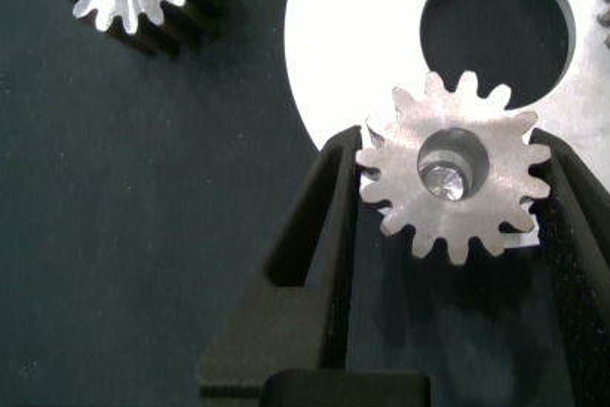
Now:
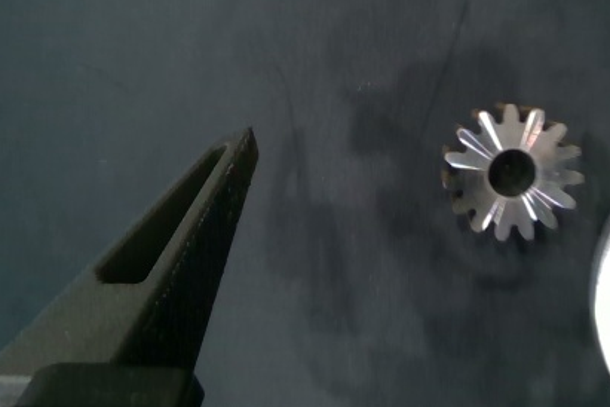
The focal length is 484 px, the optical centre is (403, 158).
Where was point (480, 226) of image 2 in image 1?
[104, 24]
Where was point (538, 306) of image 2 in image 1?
[250, 135]
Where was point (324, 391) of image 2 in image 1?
[38, 310]
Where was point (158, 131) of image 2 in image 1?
out of view
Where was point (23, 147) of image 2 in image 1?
out of view
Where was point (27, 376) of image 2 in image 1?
on the gripper
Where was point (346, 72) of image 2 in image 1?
out of view
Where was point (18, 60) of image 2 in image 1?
out of view
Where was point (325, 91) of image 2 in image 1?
out of view
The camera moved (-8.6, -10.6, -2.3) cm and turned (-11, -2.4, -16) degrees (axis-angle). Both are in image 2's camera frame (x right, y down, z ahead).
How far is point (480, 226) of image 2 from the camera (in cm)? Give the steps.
Same point in image 1: (104, 24)
Lens distortion: small
Without the rotation = (104, 24) rotated by (11, 2.4, 16) degrees = (170, -160)
Parallax in y = -160 - 226 = -386 px
Pixels from centre = -160 - 158 = -318 px
Depth = (focal length * move down - pixels from centre * move ahead) / parallax = (484 * (-10.6) - (-318) * (-2.3)) / (-386) = (-5130.4 - 731.4) / (-386) = -5861.8 / (-386) = 15.2 cm
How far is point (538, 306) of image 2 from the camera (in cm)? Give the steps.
Same point in image 1: (250, 135)
Lens distortion: small
Without the rotation = (250, 135) rotated by (11, 2.4, 16) degrees = (292, 2)
Parallax in y = 2 - 306 = -304 px
Pixels from centre = 2 - 158 = -156 px
Depth = (focal length * move down - pixels from centre * move ahead) / parallax = (484 * (-10.6) - (-156) * (-2.3)) / (-304) = (-5130.4 - 358.8) / (-304) = -5489.2 / (-304) = 18.1 cm
